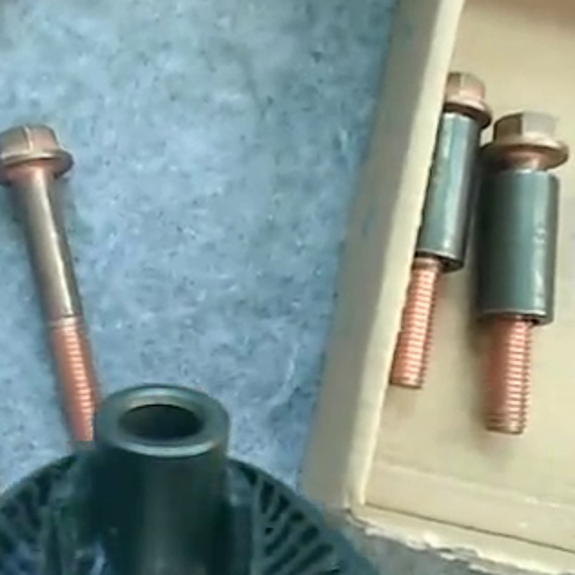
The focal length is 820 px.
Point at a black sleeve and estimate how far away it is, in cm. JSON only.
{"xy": [160, 516], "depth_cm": 11.0}
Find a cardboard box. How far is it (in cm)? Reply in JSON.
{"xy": [398, 234], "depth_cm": 15.2}
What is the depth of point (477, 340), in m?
0.201
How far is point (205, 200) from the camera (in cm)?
20.6
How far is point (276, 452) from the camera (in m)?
0.196
